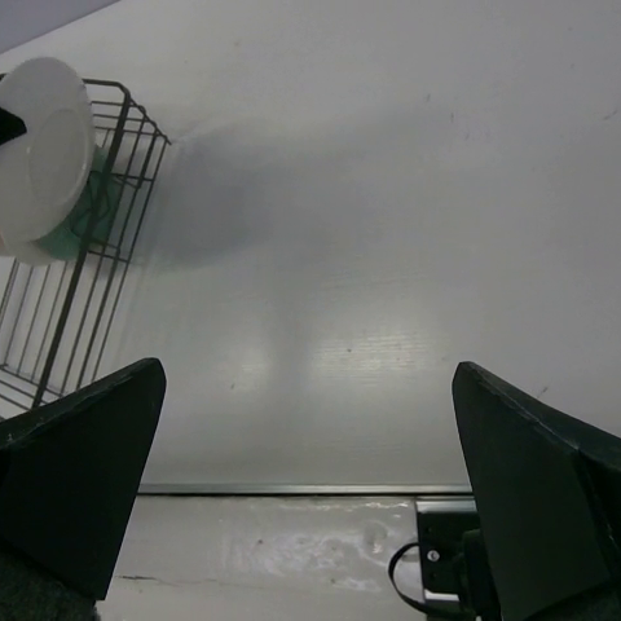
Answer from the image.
[request] What's the range from the camera to the plate at (x=31, y=180)?
[reply] about 43.2 cm
[request] Tell me the sideways distance I'd have to cover to line up with the plate at (x=31, y=180).
[reply] 24.9 cm left
